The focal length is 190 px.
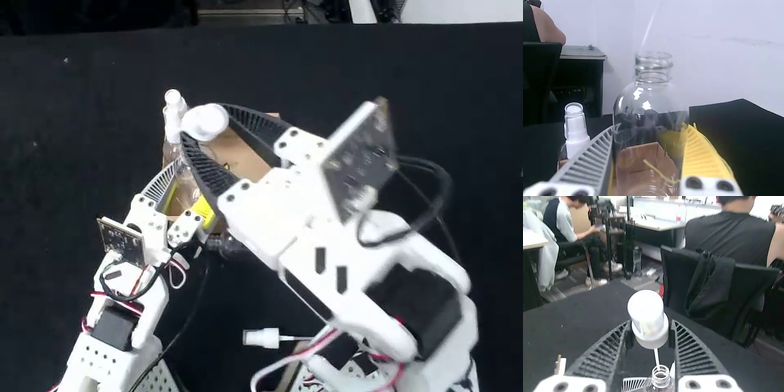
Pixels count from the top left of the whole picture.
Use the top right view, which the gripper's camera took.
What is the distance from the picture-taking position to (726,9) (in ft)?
2.89

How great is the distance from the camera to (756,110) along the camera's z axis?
0.71m

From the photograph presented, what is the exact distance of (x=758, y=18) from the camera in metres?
0.75

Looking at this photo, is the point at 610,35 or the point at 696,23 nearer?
the point at 696,23

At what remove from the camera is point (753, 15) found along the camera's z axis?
2.527 feet

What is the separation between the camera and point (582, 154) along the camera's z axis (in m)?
0.10

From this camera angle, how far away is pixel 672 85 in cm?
124.9

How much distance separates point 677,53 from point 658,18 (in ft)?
1.16

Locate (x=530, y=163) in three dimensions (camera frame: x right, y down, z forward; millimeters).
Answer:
(-210, 120, 329)

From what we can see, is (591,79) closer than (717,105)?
No

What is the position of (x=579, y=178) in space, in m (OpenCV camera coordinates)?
(-0.031, 0.037, 0.082)

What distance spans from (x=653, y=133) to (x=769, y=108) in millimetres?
768

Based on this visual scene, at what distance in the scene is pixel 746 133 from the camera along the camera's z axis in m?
0.54

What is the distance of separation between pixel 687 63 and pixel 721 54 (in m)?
0.24

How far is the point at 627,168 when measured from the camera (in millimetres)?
104

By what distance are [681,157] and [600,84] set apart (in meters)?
1.78

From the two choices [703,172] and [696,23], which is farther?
[696,23]
